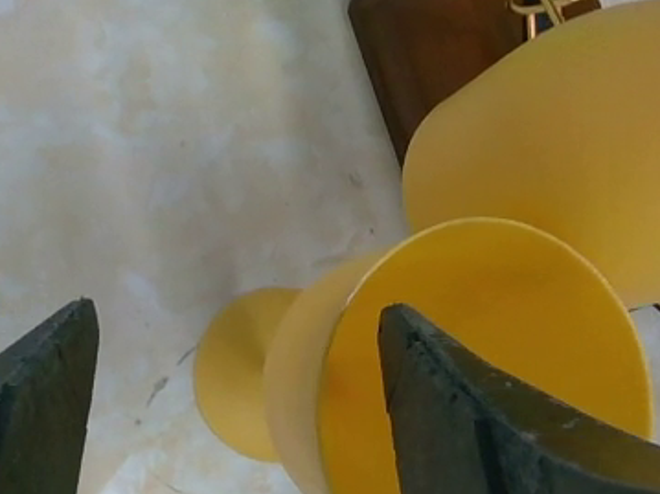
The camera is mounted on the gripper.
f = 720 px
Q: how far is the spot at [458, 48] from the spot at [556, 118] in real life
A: Roughly 18.9cm in a straight line.
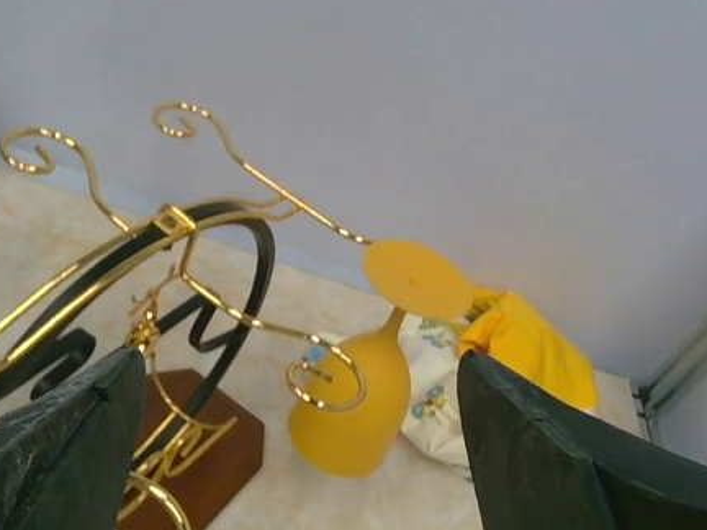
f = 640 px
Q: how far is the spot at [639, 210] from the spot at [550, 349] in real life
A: Roughly 17.9cm in a straight line.
